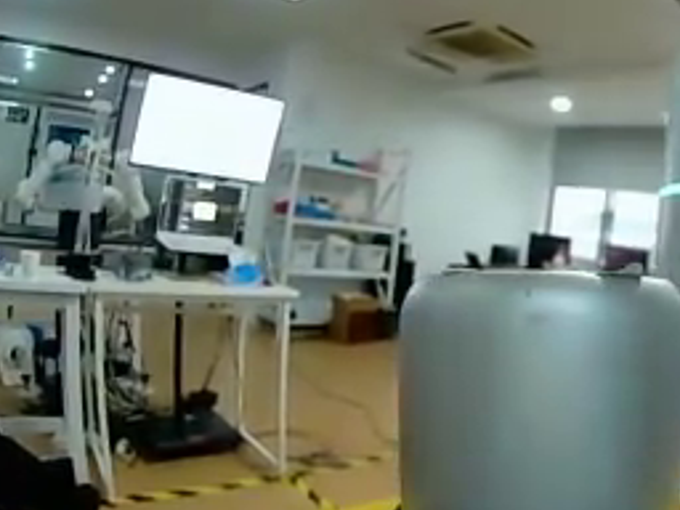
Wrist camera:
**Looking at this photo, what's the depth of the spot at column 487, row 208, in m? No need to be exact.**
The estimated depth of the spot at column 487, row 208 from the camera is 5.7 m.

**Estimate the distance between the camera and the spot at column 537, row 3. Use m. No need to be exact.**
The range from the camera to the spot at column 537, row 3 is 3.3 m.

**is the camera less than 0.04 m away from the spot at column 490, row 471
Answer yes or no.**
No.

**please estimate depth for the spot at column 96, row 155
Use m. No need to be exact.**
The depth of the spot at column 96, row 155 is 2.7 m.

